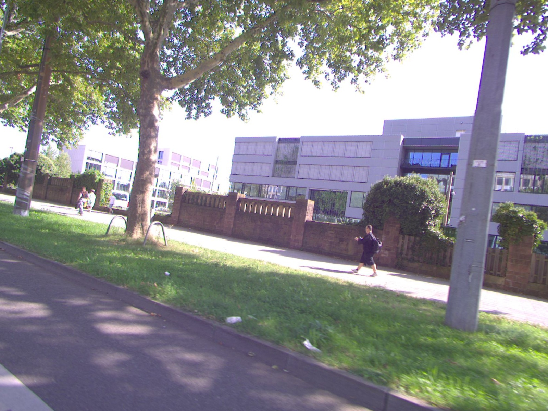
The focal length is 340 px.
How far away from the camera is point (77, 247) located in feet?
27.0

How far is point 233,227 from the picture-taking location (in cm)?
1971

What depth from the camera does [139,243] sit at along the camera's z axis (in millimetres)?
9807

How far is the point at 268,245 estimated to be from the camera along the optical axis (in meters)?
17.5

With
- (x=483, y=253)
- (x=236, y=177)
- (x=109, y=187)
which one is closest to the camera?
(x=483, y=253)

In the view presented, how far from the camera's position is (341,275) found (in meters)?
10.5

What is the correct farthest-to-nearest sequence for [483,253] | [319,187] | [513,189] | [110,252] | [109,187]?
[319,187], [513,189], [109,187], [110,252], [483,253]

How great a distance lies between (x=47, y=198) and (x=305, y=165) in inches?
1446

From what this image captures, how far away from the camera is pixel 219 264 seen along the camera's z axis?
8490 mm

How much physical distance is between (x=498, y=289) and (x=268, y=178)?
50628mm

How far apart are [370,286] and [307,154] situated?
4988 centimetres

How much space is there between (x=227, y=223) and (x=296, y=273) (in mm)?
11326

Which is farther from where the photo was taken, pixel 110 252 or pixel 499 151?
pixel 110 252

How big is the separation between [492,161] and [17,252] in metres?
9.10

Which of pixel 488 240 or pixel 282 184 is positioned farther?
pixel 282 184

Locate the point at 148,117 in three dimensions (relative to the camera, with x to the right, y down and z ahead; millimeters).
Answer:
(-3785, -2556, 10478)

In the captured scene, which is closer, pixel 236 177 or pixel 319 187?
pixel 319 187

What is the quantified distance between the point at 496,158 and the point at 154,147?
9069mm

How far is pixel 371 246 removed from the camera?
438 inches

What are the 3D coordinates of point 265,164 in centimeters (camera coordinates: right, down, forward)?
(-142, -725, 6199)

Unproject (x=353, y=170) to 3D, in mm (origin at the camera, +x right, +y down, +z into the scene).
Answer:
(12452, -5205, 52395)

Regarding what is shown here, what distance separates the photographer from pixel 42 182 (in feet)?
111

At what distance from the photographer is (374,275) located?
11.0 m
